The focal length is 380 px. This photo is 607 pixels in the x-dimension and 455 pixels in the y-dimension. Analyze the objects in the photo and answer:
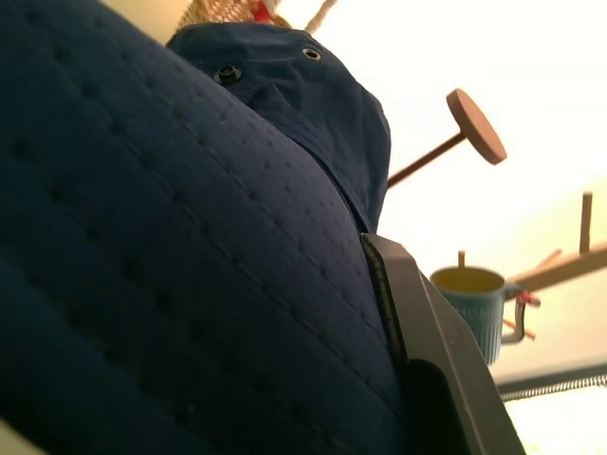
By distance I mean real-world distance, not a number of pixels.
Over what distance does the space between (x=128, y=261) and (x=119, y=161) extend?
0.052 ft

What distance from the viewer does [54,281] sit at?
5.1cm

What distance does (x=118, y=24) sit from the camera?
68 millimetres

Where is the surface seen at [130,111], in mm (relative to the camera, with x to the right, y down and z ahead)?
(-28, -19, 62)

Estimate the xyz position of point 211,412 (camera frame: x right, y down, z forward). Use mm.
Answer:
(-13, 27, 55)

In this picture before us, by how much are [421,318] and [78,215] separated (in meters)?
0.057

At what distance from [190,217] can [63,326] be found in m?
0.023

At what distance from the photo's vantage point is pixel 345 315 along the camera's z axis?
61 millimetres

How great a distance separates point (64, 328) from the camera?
5.0cm

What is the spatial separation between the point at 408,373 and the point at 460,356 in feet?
0.036

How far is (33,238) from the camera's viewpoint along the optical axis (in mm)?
51

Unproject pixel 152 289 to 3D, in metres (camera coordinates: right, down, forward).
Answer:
(-0.022, 0.009, 0.055)

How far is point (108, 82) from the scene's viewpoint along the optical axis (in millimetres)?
62

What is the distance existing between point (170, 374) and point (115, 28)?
6.1 centimetres

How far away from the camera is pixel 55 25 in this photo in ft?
0.198

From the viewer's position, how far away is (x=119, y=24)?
68mm

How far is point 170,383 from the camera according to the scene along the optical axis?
53 millimetres
